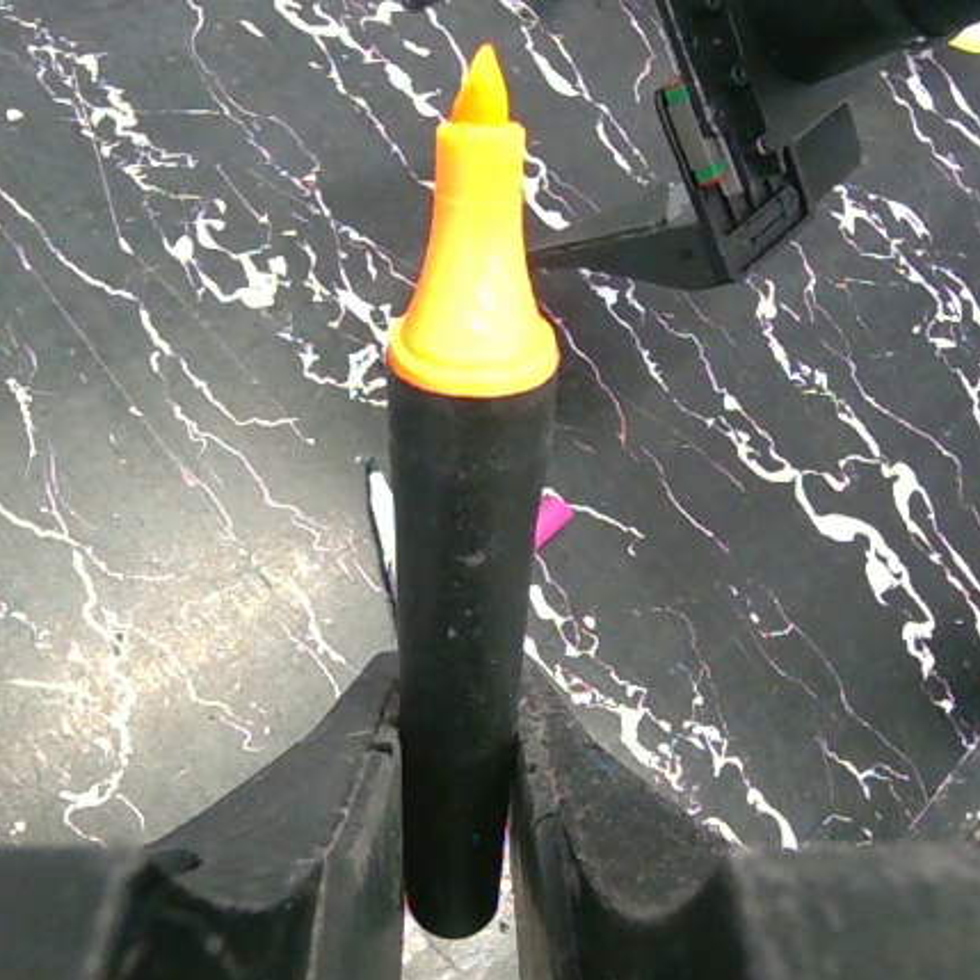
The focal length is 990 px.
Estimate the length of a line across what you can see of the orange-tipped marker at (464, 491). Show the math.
Actual size ~ 1.4 cm
Opposite edges: (396, 491), (540, 491)
Size in the image = 540 - 396 = 144 px
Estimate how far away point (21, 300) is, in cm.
32.6
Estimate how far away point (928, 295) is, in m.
0.481
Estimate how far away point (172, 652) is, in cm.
31.0
